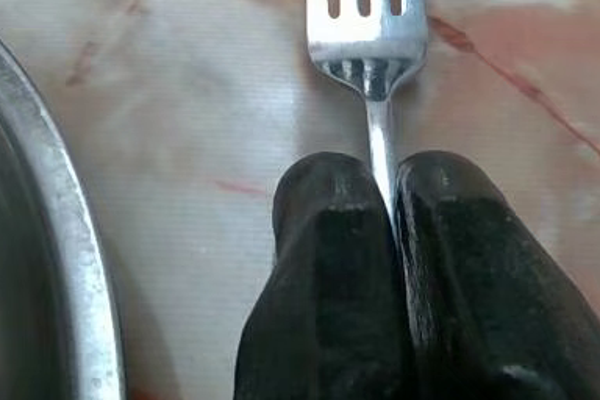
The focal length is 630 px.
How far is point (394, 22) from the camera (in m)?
0.136
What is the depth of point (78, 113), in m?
0.126
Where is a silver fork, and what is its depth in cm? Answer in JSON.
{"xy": [372, 50], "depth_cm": 13.3}
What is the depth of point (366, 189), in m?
0.094
